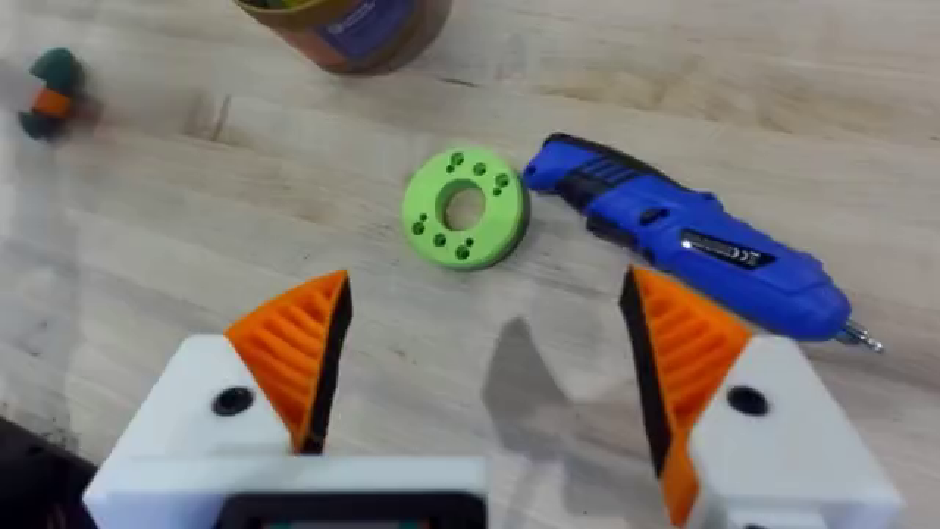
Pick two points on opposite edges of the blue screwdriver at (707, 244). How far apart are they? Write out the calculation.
True size ≈ 22.3 cm
Opposite edges: (542, 151), (870, 335)
Size in pixels = √((870 - 542)² + (335 - 151)²) = 376 px
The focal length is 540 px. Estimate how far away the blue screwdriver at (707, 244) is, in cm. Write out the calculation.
Distance from the camera = focal length · true size / size in pixels = 540 · 22.3 / 376 = 32.0 cm
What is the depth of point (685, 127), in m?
0.37
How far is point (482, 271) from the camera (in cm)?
38.7
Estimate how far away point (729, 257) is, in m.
0.30
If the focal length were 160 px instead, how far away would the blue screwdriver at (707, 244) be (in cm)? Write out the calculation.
Distance from the camera = focal length · true size / size in pixels = 160 · 22.3 / 376 = 9.5 cm
